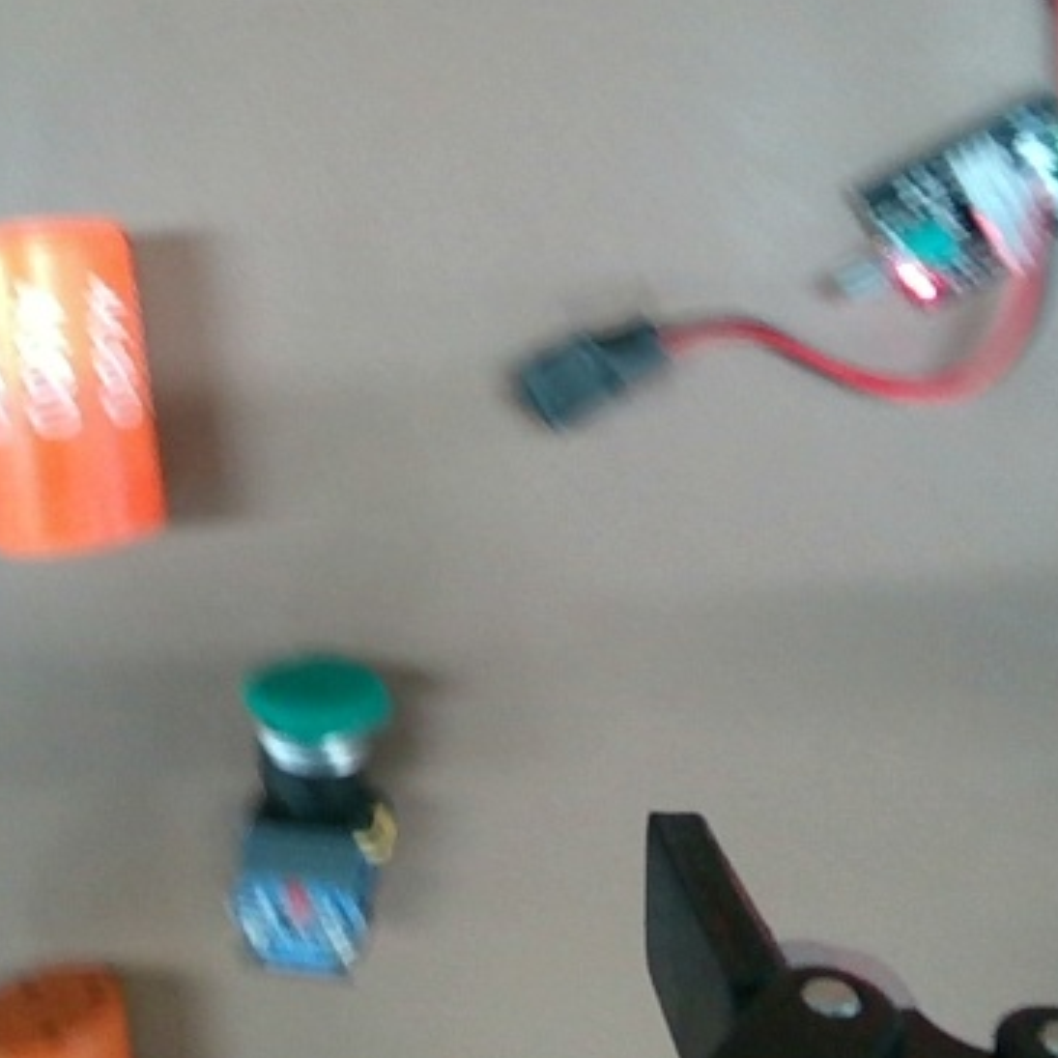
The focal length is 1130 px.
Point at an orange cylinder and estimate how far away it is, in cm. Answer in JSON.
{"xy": [44, 288], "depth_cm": 27.5}
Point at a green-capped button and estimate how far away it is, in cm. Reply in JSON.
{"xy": [302, 697], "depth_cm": 29.5}
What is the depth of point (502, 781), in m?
0.314
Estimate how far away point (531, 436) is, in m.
0.302
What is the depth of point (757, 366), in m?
0.292
